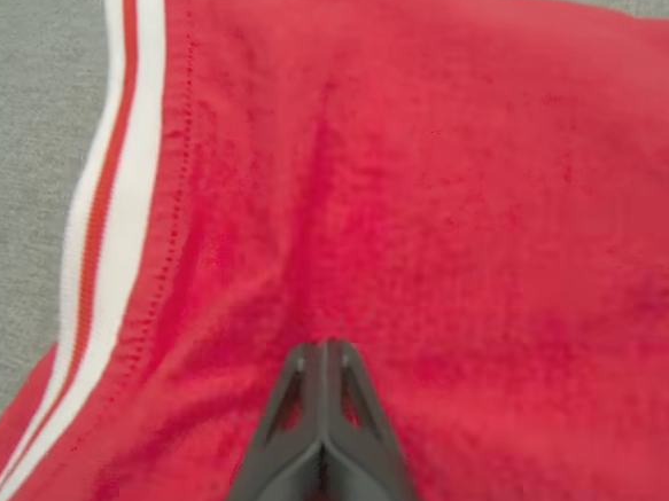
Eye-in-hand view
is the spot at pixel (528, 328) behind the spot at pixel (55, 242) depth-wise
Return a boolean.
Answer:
false
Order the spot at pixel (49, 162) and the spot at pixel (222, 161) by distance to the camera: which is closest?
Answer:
the spot at pixel (222, 161)
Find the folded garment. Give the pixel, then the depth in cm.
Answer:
(600, 247), 11.7 cm
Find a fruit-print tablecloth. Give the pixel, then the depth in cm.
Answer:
can't see any fruit-print tablecloth
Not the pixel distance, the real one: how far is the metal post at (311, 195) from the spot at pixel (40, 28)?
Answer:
metal post not found
